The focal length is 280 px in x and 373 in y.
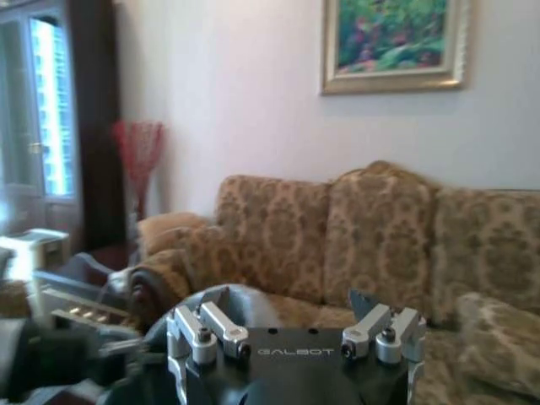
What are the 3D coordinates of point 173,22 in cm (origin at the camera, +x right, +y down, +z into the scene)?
(-77.9, -108.6, 215.0)

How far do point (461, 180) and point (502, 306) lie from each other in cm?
61.3

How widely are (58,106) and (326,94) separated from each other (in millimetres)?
2103

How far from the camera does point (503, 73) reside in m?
1.447

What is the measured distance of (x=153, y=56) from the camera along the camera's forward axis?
224.7cm

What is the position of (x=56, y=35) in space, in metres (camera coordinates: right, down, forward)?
(-1.622, -0.966, 2.055)

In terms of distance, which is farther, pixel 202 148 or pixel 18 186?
pixel 18 186

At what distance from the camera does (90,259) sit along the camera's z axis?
1862 mm

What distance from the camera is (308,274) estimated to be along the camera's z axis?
1.556 m

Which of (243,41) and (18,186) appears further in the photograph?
(18,186)

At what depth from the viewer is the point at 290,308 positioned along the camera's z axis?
1452 millimetres

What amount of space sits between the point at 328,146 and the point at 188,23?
4.278 feet

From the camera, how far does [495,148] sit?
1.478 meters

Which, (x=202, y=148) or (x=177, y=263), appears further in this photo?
(x=202, y=148)

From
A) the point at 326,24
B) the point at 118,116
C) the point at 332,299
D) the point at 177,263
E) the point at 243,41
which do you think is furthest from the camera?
the point at 118,116

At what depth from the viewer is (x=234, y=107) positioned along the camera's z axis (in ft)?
6.651

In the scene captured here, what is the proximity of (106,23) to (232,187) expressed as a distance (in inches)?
63.24

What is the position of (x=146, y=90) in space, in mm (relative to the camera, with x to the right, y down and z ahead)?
(-1064, -732, 2308)

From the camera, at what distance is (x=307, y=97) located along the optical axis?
1.830 metres

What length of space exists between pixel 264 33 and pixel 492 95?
1.390m

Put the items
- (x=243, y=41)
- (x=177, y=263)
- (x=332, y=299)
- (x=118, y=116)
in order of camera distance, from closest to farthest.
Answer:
(x=177, y=263), (x=332, y=299), (x=243, y=41), (x=118, y=116)

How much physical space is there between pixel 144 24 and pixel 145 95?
430 mm

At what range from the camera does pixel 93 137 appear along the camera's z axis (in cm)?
218.5
